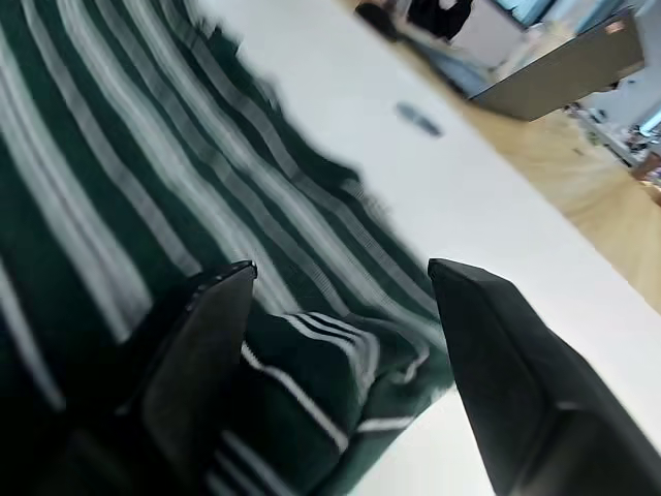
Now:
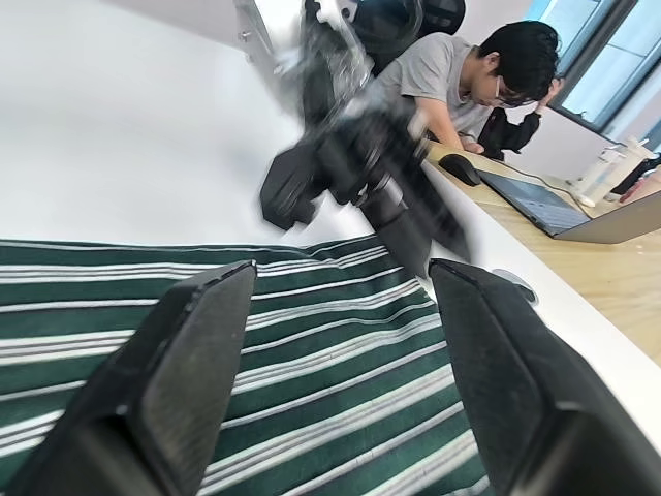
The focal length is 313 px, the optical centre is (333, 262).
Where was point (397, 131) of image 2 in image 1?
out of view
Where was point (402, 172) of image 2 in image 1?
out of view
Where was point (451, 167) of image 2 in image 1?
[374, 12]
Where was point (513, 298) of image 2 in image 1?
on the gripper
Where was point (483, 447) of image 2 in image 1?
on the gripper
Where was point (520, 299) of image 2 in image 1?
on the gripper
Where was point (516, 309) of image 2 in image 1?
on the gripper
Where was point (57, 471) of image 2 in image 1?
on the gripper
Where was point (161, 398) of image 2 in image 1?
on the gripper
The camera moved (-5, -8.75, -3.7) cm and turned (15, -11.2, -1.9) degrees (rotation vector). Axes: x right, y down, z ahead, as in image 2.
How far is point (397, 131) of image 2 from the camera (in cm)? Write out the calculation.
Match in image 1: out of view, so can't triangulate
Estimated depth ≈ 18.2 cm
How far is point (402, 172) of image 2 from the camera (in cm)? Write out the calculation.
Match in image 1: out of view, so can't triangulate
Estimated depth ≈ 18.1 cm
